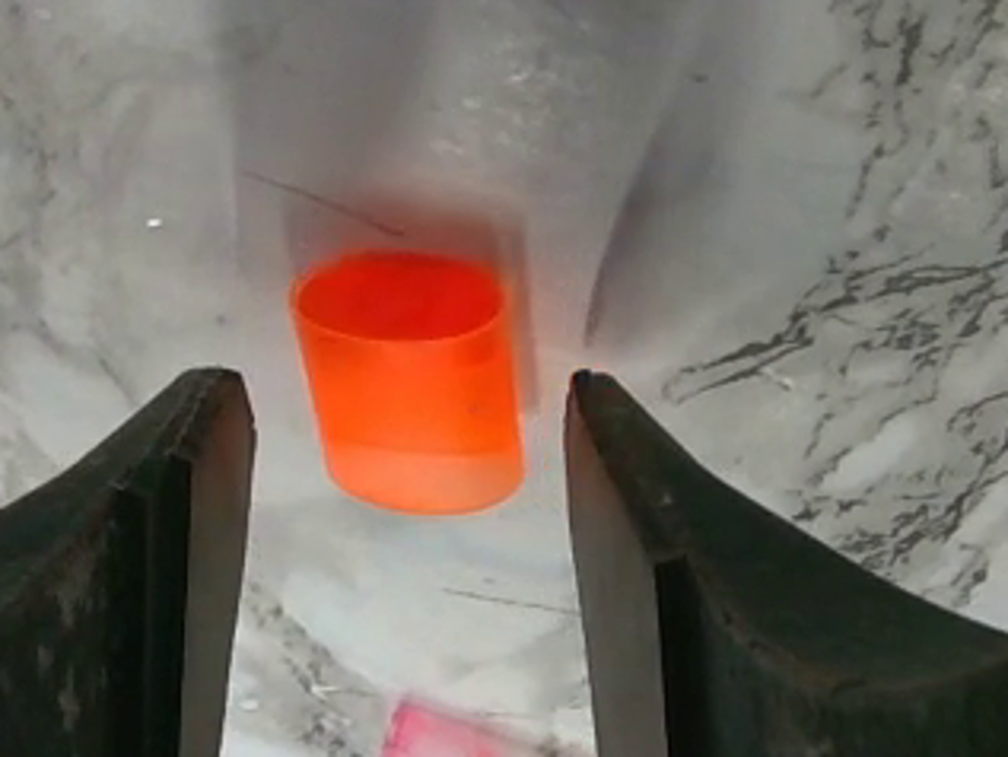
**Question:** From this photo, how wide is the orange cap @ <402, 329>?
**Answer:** Approx. 2.4 centimeters

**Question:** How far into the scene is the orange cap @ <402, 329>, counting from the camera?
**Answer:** Approx. 14.7 centimeters

